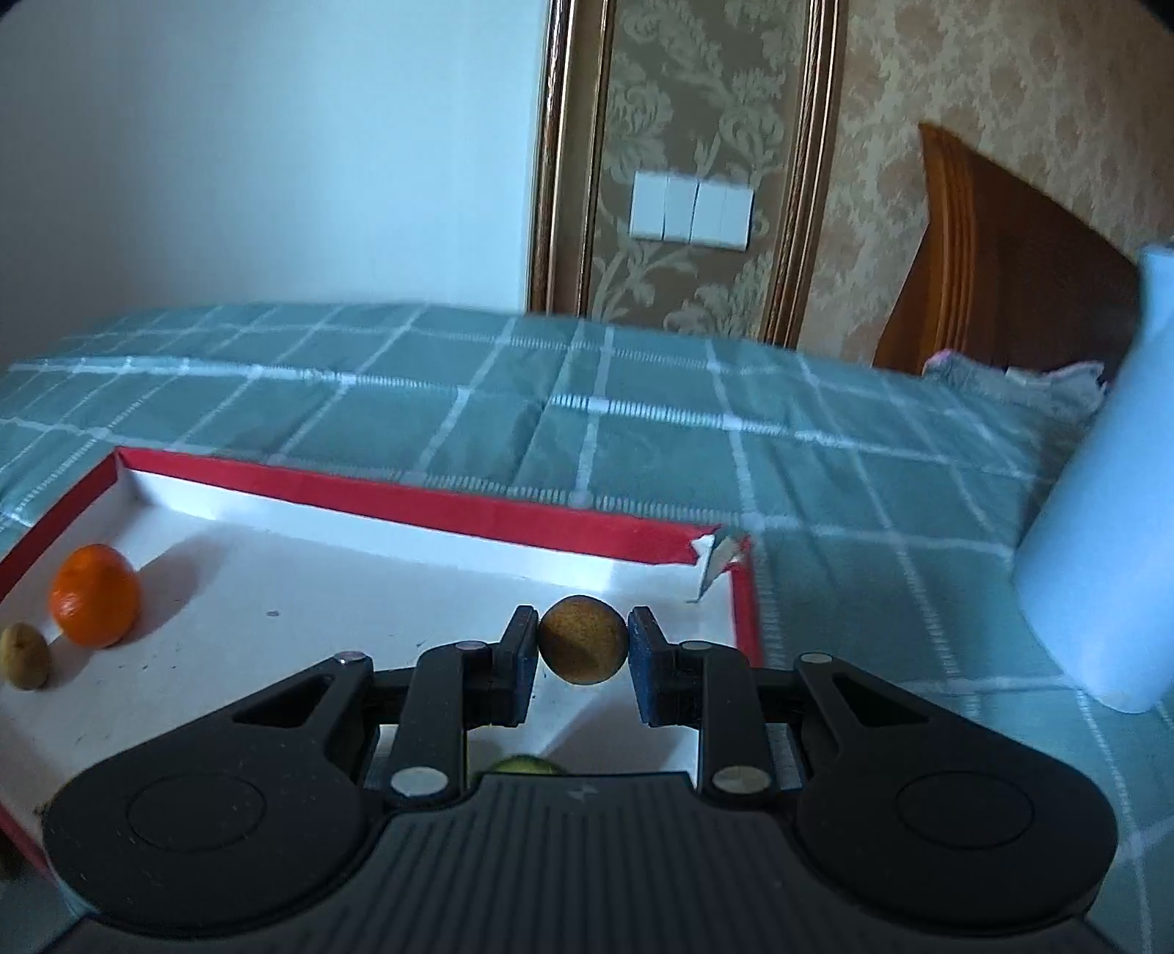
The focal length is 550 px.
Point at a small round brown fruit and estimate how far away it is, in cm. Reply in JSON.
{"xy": [584, 650], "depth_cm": 12.2}
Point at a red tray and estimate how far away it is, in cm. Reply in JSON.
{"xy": [412, 507], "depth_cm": 21.5}
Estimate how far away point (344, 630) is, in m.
0.190
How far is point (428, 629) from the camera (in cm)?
19.5
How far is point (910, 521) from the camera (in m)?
0.284
